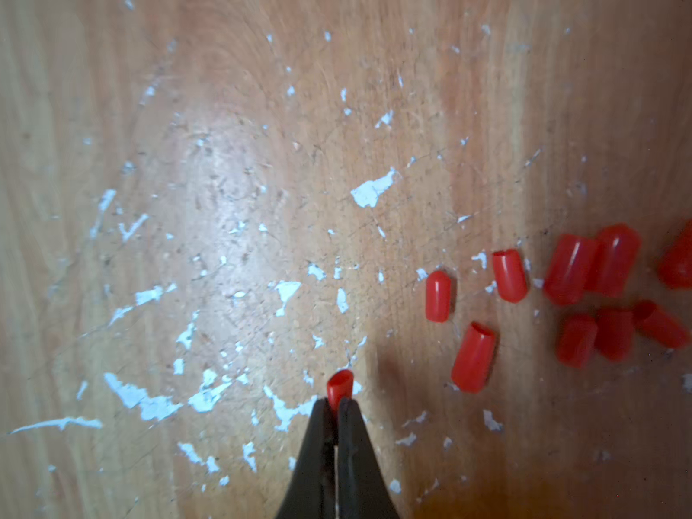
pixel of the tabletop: <225, 210>
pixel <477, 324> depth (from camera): 118 mm.
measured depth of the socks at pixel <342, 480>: No socks visible.
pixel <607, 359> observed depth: 115 mm.
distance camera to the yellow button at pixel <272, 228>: Not in frame.
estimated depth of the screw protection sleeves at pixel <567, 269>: 106 mm.
